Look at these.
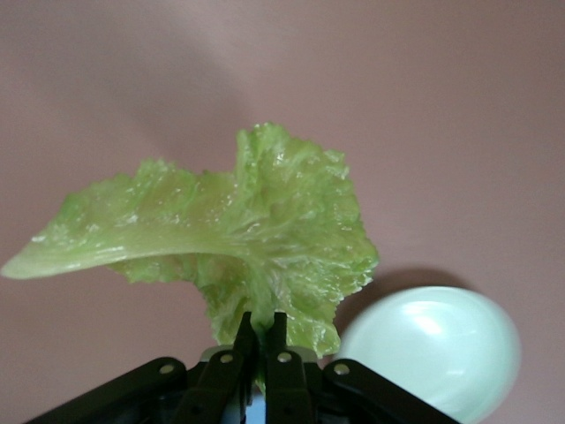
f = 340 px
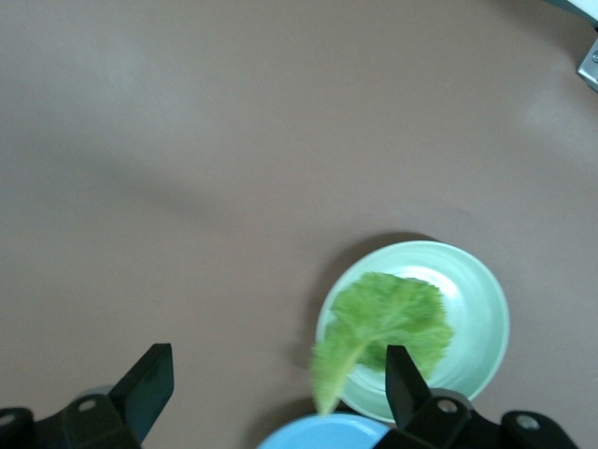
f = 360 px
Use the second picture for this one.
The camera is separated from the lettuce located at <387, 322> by 372 mm.
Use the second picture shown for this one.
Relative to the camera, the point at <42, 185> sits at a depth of 349 mm.
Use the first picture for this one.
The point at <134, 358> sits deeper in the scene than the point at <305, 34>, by 77 mm.
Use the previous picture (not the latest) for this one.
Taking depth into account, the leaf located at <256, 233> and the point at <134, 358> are 350 mm apart.
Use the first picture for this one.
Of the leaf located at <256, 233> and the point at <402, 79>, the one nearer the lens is the leaf located at <256, 233>.
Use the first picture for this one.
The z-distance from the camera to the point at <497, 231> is 374 mm.
